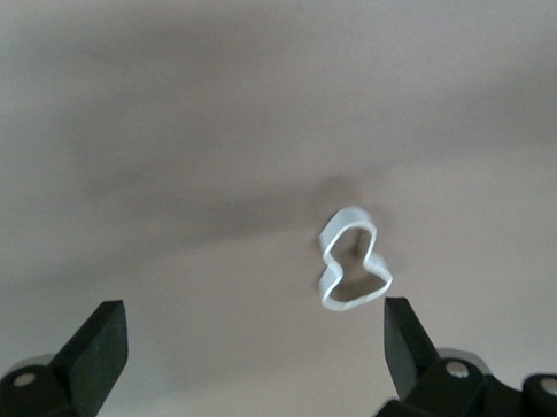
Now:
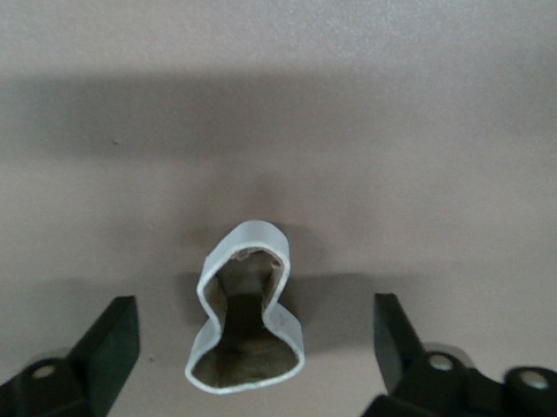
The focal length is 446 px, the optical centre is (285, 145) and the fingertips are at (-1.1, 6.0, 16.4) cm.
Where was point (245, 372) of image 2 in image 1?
[357, 293]
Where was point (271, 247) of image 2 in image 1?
[363, 224]
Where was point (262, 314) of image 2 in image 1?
[364, 261]
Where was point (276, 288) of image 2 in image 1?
[371, 246]
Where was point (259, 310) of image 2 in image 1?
[358, 259]
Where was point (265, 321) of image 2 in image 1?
[364, 265]
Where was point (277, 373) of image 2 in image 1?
[378, 291]
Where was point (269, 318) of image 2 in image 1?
[366, 263]
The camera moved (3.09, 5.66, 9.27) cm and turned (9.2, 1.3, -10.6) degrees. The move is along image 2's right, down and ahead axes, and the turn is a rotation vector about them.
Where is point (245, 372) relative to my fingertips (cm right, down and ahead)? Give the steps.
In image 1: (357, 293)
Lens distortion: small
With the camera's turn undone = (357, 293) rotated by (-9.2, -1.3, 10.6) degrees = (314, 388)
Disparity in x = 314 - 245 = 69 px
Pixels from centre = 314 - 285 = 29 px
Depth = (focal length * move right - pixels from centre * move ahead) / disparity = (446 * 3.09 - 29 * 9.27) / 69 = (1378.14 - 268.83) / 69 = 1109.31 / 69 = 16.1 cm
Right of the camera = (x - centre x) * depth / focal length = (245 - 285) * 16.1 / 446 = -1.4 cm
Down from the camera = (y - centre y) * depth / focal length = (372 - 145) * 16.1 / 446 = 8.2 cm
Offset = (right, down, depth) - fingertips = (-1.4, 8.2, 16.1) - (-1.1, 6.0, 16.4) = (-0.3, 2.2, -0.3) cm
Between the fingers? no
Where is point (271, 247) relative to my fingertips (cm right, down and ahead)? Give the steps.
In image 1: (363, 224)
Lens distortion: small
With the camera's turn undone = (363, 224) rotated by (-9.2, -1.3, 10.6) degrees = (333, 313)
Disparity in y = 313 - 247 = 66 px
Pixels from centre = 313 - 145 = 168 px
Depth = (focal length * move down - pixels from centre * move ahead) / disparity = (446 * 5.66 - 168 * 9.27) / 66 = (2524.36 - 1557.36) / 66 = 967 / 66 = 14.7 cm
Right of the camera = (x - centre x) * depth / focal length = (271 - 285) * 14.7 / 446 = -0.5 cm
Down from the camera = (y - centre y) * depth / focal length = (247 - 145) * 14.7 / 446 = 3.4 cm
Offset = (right, down, depth) - fingertips = (-0.5, 3.4, 14.7) - (-1.1, 6.0, 16.4) = (0.6, -2.6, -1.7) cm
Between the fingers? no
